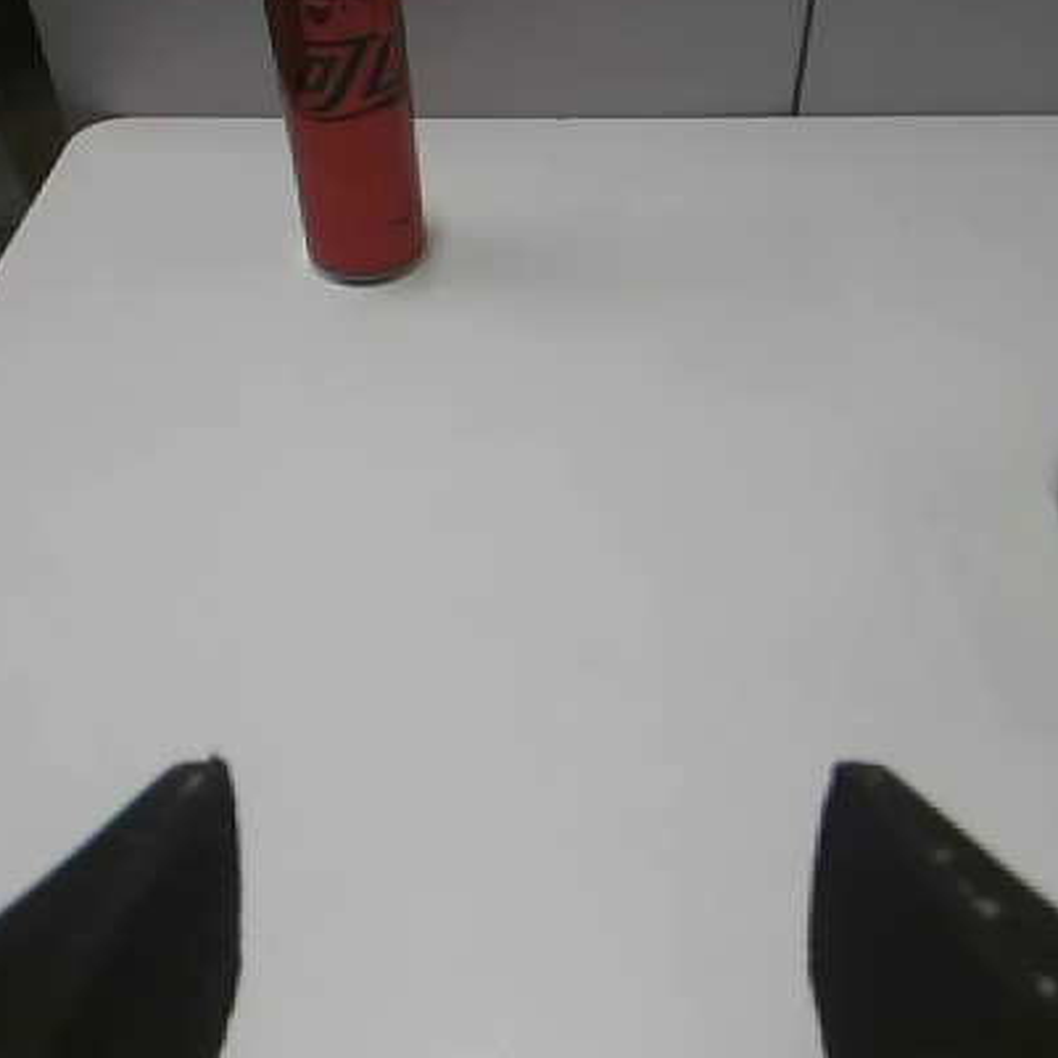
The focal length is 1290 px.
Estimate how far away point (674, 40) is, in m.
0.681
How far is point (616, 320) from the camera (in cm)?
57.2
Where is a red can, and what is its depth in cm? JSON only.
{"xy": [349, 101], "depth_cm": 54.5}
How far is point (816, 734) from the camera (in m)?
0.419
